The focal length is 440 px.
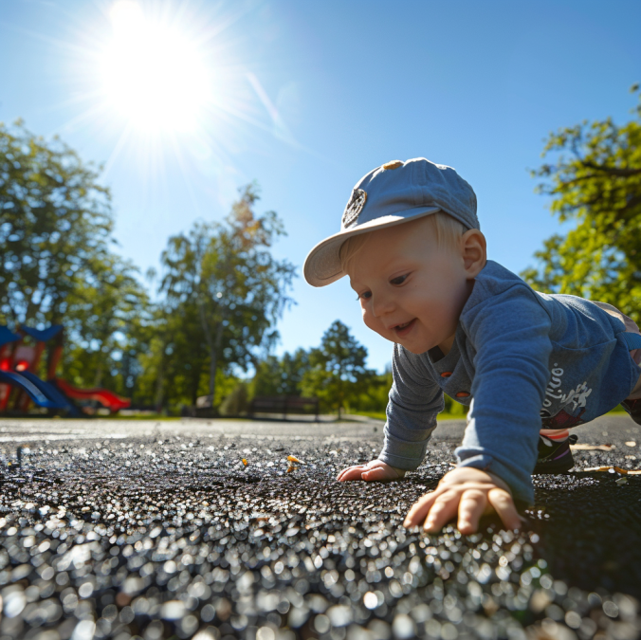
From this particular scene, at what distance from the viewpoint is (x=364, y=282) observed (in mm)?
1572

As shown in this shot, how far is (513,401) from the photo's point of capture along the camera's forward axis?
1049 millimetres

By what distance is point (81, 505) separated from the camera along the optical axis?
1003 millimetres

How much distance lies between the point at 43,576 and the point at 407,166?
4.99ft

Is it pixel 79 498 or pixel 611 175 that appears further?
pixel 611 175

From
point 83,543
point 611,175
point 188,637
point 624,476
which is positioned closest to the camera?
point 188,637

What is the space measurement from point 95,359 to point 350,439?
2084cm

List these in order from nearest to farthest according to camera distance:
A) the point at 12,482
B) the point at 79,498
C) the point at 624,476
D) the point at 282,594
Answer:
the point at 282,594 → the point at 79,498 → the point at 12,482 → the point at 624,476

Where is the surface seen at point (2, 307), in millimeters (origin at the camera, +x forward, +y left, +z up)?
(18875, 13600, 527)

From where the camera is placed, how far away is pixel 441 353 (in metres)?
1.74

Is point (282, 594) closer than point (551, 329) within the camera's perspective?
Yes

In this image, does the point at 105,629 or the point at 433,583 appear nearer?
the point at 105,629

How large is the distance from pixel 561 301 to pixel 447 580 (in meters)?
1.52

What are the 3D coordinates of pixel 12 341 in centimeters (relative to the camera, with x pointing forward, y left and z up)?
(1273, 887, -63)

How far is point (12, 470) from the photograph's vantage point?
1.51m

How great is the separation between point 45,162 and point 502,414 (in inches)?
942

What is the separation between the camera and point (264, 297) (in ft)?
73.5

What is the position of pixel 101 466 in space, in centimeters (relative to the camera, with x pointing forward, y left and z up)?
(164, 81, -55)

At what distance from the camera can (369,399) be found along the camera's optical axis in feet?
121

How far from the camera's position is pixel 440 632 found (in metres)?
0.45

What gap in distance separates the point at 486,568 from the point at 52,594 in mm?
561

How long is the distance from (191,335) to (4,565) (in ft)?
91.0

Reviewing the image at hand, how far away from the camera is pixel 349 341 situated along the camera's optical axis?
32562mm
